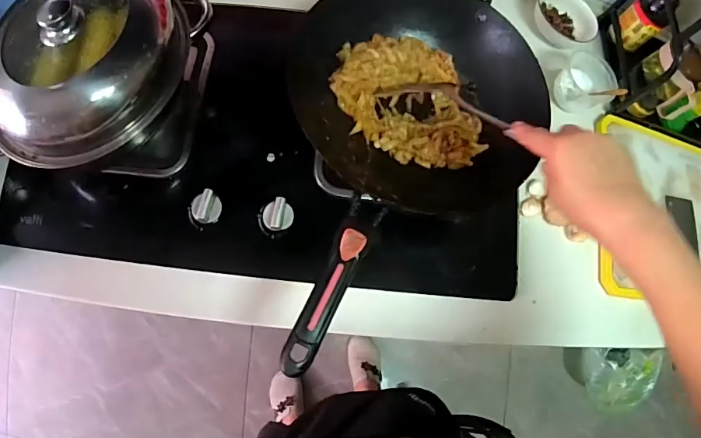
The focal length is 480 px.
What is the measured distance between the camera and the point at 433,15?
23.44 inches

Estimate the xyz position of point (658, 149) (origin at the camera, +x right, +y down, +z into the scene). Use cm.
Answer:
(55.0, -13.2, 72.3)

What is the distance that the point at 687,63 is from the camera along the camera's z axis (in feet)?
1.98

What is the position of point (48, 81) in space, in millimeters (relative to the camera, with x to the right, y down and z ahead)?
(-386, -182, 507)

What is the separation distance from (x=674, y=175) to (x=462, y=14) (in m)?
0.49

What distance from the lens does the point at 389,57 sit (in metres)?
0.58

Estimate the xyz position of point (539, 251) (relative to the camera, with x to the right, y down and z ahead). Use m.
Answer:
(0.268, 0.044, 0.644)

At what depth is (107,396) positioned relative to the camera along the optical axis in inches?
45.99

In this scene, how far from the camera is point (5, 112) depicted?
0.42 m

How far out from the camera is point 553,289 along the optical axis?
634 millimetres

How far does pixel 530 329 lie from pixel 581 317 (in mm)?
85

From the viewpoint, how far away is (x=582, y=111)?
0.71 meters

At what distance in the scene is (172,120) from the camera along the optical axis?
0.62m

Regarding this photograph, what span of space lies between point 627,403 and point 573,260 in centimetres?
30.6

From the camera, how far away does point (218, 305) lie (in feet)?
1.93
